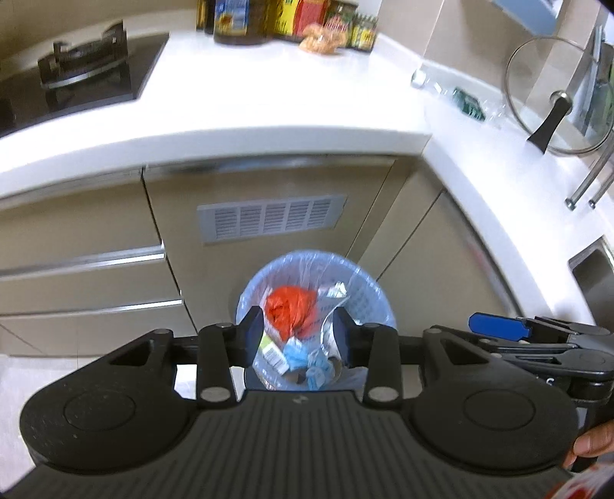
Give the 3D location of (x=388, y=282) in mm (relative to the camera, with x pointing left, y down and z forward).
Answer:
(-175, 79, 545)

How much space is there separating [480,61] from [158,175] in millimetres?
714

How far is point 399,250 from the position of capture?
50.2 cm

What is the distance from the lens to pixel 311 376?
1.179ft

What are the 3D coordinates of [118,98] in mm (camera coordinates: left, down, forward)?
(239, -189, 284)

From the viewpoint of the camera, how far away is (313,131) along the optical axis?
303 mm

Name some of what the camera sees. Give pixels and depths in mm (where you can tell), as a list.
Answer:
- crushed clear bottle (466,102)
- white counter (269,100): 323 mm

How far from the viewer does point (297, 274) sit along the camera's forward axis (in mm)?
504

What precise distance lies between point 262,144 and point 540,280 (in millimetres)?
347

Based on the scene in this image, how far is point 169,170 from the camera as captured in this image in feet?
1.00

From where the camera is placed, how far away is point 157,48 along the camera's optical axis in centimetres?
42.1

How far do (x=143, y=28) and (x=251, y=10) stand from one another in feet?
1.13

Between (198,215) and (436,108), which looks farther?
(436,108)

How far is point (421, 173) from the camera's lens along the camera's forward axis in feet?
1.36

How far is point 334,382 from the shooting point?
1.178 feet

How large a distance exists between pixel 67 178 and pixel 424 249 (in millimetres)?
514

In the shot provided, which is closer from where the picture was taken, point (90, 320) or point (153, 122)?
point (153, 122)
